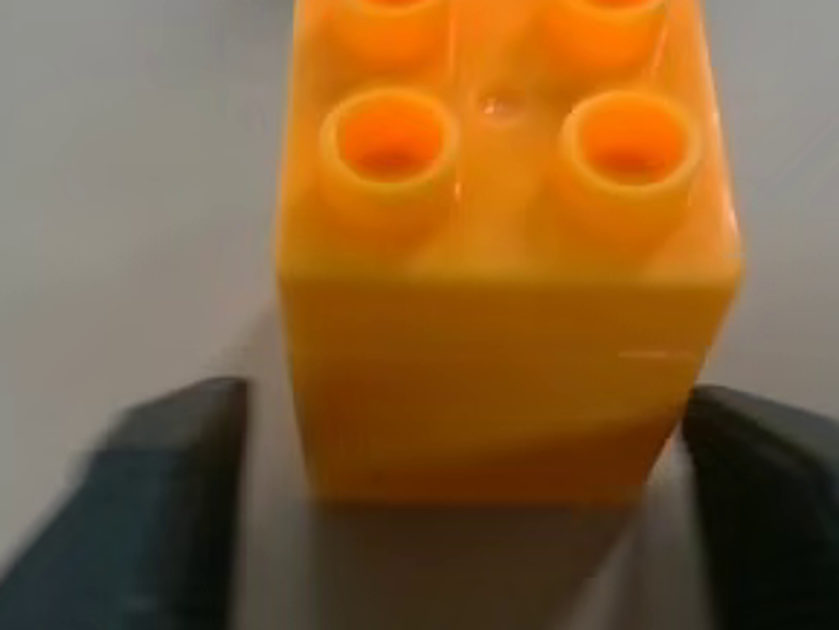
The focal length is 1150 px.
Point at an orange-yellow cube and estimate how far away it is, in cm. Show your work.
Position in the image: (512, 242)
Edges: (277, 216), (733, 216)
Size in the image = 733 - 277 = 456 px
Physical size ≈ 3.3 cm
Depth = focal length × physical size / size in the image = 1150 × 3.3 / 456 = 8.3 cm
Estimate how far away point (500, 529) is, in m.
0.101
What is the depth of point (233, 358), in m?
0.111
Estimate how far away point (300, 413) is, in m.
0.098
